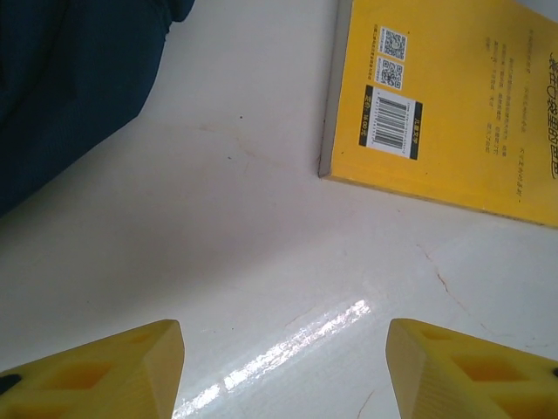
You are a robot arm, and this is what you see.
**Question:** From the tips of the fingers, how far forward along the approach axis is the yellow book at (x=442, y=108)?
**Answer:** ~14.1 centimeters

**Question:** Give the horizontal offset in the image from the fingertips to the yellow book at (x=442, y=108).
**Answer:** right by 9.5 centimeters

**Question:** Please tell me how far I should go up or down in the gripper's own frame to center on the yellow book at (x=442, y=108).
**Answer:** up by 3.8 centimeters

